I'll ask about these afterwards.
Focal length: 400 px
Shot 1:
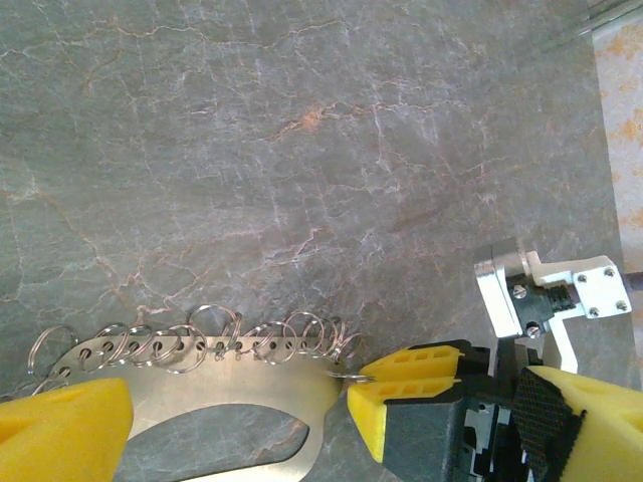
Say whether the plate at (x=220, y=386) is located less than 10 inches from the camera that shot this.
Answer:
Yes
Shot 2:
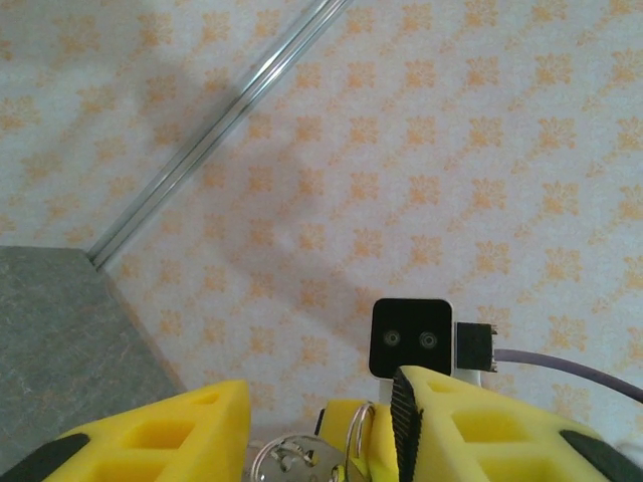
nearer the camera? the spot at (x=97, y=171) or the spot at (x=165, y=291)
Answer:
The spot at (x=97, y=171)
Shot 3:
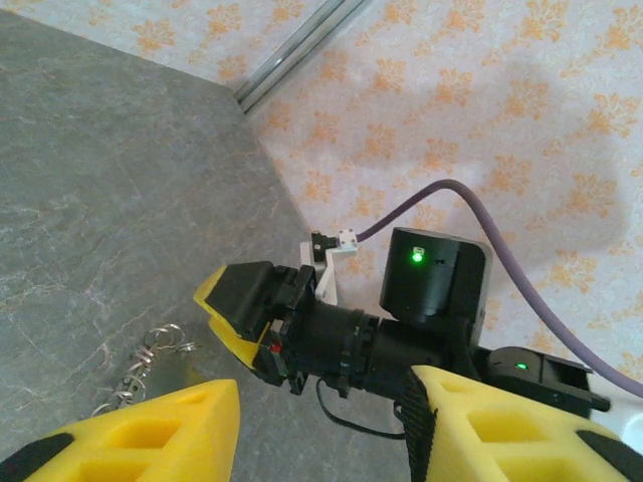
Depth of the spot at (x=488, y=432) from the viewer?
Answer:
2.8 inches
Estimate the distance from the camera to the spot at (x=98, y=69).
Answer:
17.1 inches
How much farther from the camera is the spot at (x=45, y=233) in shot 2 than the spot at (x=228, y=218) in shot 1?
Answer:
17.5 inches
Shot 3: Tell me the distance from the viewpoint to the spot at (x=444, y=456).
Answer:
2.6 inches
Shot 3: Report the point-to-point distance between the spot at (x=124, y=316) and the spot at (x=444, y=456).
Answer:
12.0 inches
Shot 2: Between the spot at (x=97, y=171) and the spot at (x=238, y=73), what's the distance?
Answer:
11.1 inches
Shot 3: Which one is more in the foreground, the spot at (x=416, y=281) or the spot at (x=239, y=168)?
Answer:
The spot at (x=416, y=281)
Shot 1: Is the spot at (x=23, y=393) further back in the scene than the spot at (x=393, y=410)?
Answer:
No
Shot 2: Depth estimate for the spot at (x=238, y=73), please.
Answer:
26.5 inches
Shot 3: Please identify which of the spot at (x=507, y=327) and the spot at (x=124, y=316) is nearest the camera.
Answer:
The spot at (x=124, y=316)
